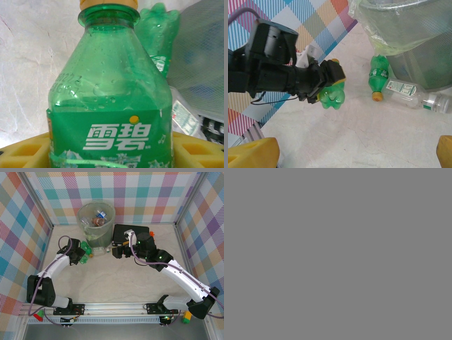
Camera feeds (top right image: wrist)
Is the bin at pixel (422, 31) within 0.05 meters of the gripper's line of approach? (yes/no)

no

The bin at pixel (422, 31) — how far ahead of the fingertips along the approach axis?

0.209 meters

